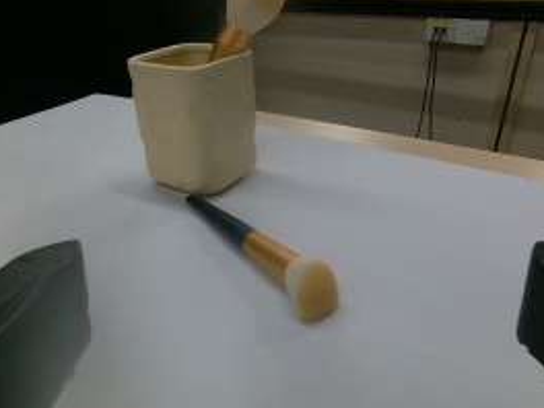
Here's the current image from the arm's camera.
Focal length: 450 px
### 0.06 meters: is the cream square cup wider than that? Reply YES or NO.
YES

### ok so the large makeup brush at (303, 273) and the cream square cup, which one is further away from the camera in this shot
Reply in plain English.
It would be the cream square cup.

